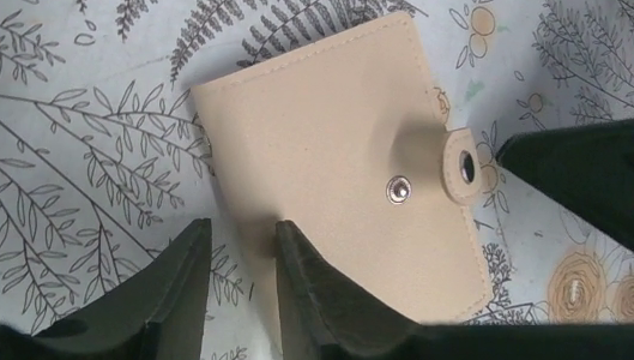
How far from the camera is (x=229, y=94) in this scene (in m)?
0.141

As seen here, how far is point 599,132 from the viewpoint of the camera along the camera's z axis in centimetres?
17.4

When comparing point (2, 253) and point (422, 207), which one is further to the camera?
point (422, 207)

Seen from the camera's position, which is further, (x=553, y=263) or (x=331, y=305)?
(x=553, y=263)

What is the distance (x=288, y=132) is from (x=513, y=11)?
0.123 m

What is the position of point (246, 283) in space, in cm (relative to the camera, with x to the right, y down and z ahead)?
(-2.2, 3.2, 15.9)

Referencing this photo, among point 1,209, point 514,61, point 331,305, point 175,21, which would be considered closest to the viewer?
point 331,305

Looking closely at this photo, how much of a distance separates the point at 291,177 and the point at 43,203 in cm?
6.8

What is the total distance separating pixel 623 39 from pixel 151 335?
26.2cm

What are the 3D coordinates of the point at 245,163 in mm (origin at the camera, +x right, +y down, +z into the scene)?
(-21, -5, 144)

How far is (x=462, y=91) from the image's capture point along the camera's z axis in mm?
203

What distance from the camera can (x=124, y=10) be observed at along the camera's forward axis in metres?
0.135

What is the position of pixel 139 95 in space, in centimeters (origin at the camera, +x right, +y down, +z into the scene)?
(-5.0, -2.4, 13.8)

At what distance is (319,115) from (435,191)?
0.052m

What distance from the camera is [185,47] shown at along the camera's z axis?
0.145 m

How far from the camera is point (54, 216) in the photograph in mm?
128

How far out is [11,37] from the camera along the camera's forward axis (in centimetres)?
12.0

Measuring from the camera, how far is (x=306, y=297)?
0.091 meters

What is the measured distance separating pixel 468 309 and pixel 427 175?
0.053 m

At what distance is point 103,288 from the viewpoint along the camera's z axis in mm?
136

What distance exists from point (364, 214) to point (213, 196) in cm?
4.7

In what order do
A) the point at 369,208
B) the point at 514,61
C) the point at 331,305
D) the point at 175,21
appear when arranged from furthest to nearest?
the point at 514,61 > the point at 369,208 > the point at 175,21 > the point at 331,305
